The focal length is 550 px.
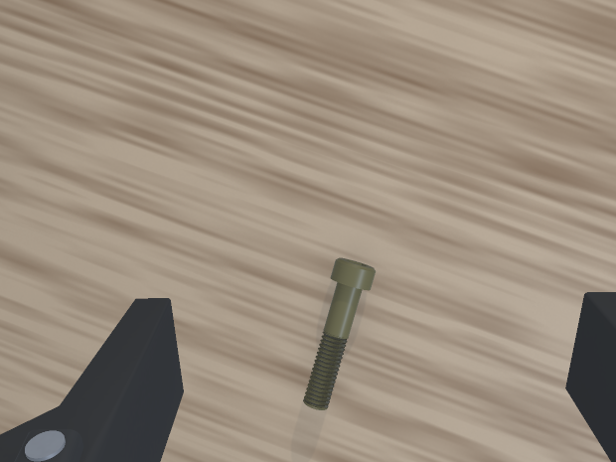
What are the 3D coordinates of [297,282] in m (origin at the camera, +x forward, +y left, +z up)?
(0.214, 0.004, -0.020)

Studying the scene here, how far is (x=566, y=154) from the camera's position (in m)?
0.205

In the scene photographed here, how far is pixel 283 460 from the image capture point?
0.217 m

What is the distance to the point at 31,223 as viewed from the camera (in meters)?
0.220

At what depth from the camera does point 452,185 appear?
20.9 centimetres

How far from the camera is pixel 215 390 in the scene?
218mm

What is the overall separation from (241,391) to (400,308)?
70 mm

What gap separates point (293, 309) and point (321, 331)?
14 mm

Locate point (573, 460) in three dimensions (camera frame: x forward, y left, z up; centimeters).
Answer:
(21.0, -10.1, -8.7)

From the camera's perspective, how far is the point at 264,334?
0.216 metres

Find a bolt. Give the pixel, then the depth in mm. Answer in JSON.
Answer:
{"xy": [337, 329], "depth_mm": 201}

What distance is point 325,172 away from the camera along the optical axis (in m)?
0.212

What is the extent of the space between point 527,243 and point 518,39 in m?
0.076

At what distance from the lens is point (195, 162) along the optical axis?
0.704 ft

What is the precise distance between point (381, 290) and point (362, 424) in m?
0.053
